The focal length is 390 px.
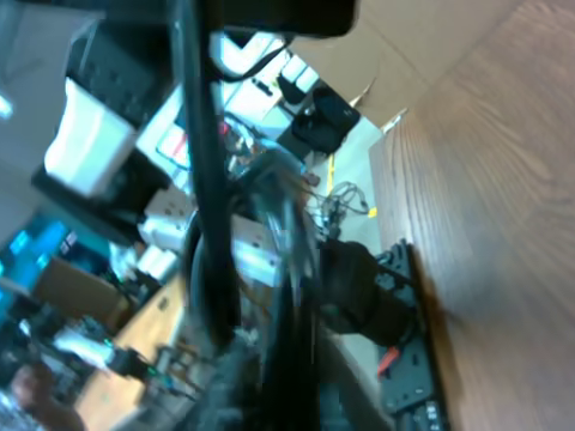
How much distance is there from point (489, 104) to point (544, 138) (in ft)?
0.535

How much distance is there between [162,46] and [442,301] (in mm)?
415

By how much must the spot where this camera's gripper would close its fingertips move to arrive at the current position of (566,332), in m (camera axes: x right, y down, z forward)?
(0.244, 0.069, 0.240)

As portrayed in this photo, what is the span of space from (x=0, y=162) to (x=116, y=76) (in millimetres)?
5037

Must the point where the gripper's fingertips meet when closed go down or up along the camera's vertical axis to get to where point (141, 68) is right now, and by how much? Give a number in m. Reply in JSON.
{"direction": "up", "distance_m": 0.121}

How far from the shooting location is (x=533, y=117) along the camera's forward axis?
521 millimetres

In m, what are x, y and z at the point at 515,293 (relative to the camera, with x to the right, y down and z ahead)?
(0.237, 0.082, 0.396)

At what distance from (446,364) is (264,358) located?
405mm

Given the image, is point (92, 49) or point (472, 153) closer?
point (92, 49)

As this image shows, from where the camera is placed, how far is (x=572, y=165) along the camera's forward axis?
0.426m

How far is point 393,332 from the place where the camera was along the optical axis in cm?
44.3

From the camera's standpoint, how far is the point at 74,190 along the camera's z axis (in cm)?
38.9

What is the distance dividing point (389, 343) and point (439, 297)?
8.9 cm

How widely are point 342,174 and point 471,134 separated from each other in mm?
2699

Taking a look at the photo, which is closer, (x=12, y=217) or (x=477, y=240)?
(x=477, y=240)

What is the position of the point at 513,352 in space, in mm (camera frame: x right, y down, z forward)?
(215, 131, 364)

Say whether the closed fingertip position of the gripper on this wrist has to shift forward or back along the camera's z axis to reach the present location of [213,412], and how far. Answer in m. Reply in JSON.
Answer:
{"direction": "back", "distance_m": 0.033}

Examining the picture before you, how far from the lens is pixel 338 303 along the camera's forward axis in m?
0.395

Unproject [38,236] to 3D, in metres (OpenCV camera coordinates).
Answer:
(-2.657, 0.224, 4.204)

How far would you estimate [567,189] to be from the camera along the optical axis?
415 mm

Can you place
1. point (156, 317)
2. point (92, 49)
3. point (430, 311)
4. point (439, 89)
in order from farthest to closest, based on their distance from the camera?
point (156, 317), point (439, 89), point (430, 311), point (92, 49)

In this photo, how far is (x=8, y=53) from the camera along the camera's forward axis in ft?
11.868

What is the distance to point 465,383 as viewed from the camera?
38.6 cm

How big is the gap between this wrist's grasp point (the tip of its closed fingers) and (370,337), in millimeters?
377

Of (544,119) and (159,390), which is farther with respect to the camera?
(159,390)

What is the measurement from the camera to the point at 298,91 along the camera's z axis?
1456mm

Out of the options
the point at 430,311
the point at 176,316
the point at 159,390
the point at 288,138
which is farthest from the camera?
the point at 288,138
